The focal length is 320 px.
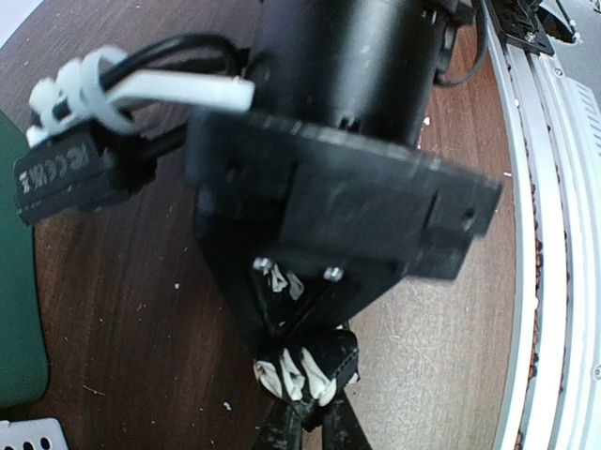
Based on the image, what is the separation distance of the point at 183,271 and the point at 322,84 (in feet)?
0.461

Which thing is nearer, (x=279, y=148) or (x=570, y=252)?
(x=279, y=148)

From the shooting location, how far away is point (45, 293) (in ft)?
0.543

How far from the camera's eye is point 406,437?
14.1cm

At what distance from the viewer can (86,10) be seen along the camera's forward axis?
28.0 centimetres

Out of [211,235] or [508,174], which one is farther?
[508,174]

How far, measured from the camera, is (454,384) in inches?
5.86

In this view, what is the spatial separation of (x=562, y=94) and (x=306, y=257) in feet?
1.016

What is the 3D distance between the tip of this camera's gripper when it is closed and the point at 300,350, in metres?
0.017

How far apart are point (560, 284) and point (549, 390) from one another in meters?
0.070

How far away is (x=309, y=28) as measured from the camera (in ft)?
0.205

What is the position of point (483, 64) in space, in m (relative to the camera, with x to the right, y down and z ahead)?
(0.156, -0.153, 0.225)

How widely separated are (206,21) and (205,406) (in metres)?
0.317

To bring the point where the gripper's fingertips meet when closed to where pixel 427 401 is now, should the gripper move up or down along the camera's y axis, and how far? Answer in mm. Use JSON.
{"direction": "down", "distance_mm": 38}

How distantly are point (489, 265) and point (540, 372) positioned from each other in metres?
0.078

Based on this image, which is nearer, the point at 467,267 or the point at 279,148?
the point at 279,148

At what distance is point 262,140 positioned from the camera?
6.0 cm

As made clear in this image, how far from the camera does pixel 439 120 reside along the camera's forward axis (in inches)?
7.98

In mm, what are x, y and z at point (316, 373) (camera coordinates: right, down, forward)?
(3, 43, 92)

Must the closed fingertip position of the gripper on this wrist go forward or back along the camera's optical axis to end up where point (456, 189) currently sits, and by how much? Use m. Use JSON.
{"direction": "back", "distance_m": 0.028}

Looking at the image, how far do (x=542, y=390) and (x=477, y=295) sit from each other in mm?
80

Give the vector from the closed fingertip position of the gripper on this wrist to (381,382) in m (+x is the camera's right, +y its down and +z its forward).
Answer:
(0.037, 0.025, 0.058)

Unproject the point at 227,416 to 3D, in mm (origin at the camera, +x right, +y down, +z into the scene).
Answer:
(-43, 97, 146)

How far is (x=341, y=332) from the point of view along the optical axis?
10.6 centimetres

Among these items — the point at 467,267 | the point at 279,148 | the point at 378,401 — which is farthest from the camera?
the point at 467,267

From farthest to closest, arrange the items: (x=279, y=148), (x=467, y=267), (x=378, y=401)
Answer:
(x=467, y=267) > (x=378, y=401) > (x=279, y=148)

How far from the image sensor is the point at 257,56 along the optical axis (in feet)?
0.238
